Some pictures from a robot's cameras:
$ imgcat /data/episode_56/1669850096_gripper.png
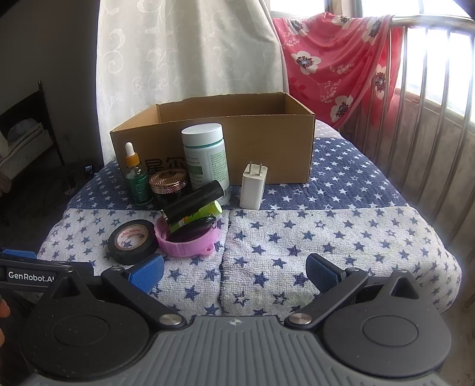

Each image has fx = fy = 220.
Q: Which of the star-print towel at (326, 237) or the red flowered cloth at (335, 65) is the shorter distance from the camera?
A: the star-print towel
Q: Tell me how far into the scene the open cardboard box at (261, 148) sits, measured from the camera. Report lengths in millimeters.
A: approximately 298 mm
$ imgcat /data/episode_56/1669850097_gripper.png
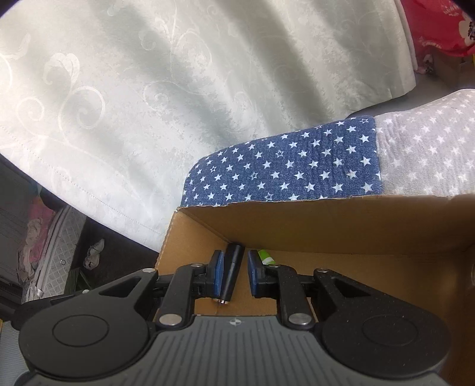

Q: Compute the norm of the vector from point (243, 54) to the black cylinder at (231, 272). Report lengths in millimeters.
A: approximately 590 mm
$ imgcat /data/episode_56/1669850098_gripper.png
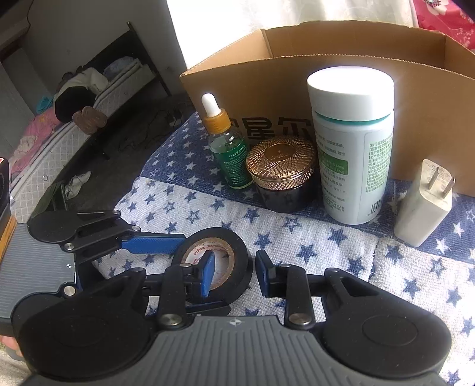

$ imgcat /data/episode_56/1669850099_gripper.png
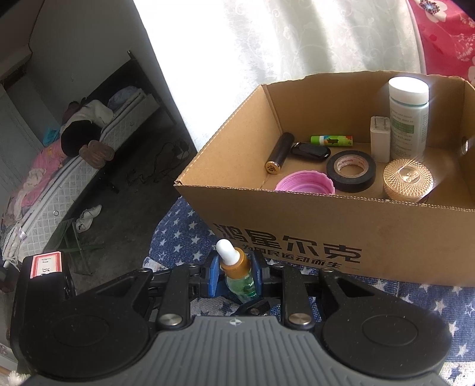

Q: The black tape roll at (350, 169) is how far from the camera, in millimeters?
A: approximately 255 mm
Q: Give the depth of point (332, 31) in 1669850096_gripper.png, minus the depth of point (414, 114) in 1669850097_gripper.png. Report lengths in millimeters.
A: 860 mm
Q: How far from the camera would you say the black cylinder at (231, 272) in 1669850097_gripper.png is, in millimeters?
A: approximately 260 mm
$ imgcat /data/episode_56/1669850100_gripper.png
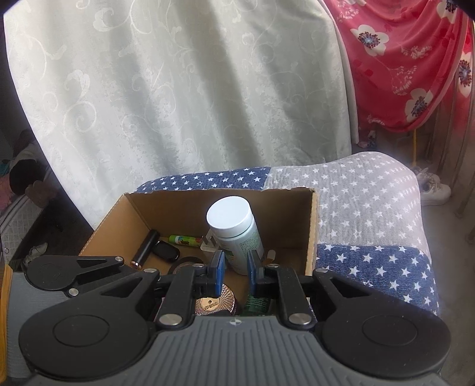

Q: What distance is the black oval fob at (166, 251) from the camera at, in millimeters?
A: approximately 353 mm
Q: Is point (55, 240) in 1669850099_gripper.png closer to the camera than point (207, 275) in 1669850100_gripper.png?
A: no
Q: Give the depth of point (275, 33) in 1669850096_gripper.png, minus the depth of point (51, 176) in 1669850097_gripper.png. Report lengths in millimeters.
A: 760 mm
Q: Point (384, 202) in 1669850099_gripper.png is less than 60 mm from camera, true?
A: no
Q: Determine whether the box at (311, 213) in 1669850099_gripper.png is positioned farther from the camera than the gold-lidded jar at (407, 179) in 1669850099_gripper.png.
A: no
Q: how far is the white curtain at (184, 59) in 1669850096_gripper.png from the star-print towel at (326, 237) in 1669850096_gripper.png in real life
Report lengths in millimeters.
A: approximately 1007 mm
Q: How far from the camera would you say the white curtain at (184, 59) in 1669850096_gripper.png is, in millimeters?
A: approximately 863 mm
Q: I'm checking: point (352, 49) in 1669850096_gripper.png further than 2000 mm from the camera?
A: no
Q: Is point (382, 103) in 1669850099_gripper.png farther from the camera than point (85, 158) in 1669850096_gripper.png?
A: no
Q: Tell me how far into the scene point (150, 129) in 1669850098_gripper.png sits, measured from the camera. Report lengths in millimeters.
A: approximately 1614 mm
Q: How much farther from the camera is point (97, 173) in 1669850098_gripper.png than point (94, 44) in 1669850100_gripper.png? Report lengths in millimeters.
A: 1218 mm
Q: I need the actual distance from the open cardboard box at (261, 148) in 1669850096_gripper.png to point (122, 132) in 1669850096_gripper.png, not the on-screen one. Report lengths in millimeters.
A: approximately 204 mm
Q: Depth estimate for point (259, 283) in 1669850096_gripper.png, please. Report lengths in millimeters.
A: approximately 190 mm
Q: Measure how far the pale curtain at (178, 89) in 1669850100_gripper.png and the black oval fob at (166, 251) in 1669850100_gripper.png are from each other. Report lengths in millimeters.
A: approximately 500 mm
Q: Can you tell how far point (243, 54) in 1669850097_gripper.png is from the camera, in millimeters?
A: approximately 543 mm
